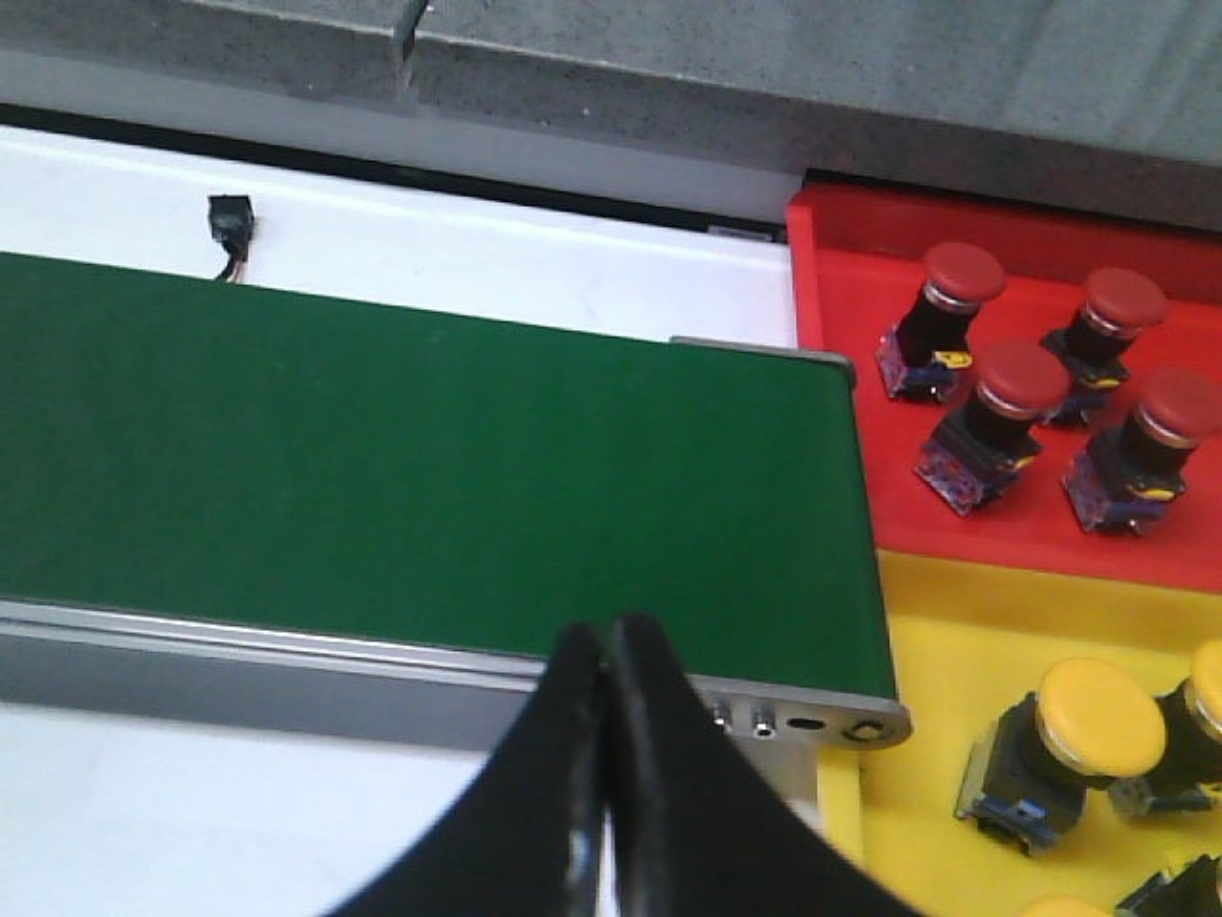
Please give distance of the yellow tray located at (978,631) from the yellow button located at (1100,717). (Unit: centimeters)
Around 10.4 cm.
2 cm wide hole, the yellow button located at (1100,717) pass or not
No.
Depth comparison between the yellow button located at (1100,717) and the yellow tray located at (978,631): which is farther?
The yellow tray.
